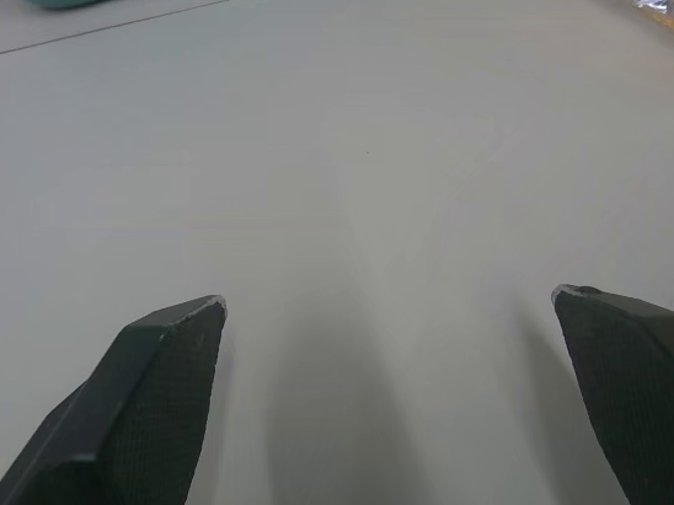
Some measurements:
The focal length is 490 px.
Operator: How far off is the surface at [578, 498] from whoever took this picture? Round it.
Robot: 3 in
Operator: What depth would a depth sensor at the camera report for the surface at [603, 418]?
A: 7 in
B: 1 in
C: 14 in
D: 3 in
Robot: D
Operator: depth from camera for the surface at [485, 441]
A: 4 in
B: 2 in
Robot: A
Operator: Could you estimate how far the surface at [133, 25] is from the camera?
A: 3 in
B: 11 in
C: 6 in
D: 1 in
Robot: B
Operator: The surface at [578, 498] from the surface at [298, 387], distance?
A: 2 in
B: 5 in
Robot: A
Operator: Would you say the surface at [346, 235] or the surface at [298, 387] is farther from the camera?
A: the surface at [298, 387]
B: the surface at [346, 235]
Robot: B
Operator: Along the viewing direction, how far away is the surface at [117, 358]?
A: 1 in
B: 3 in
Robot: B
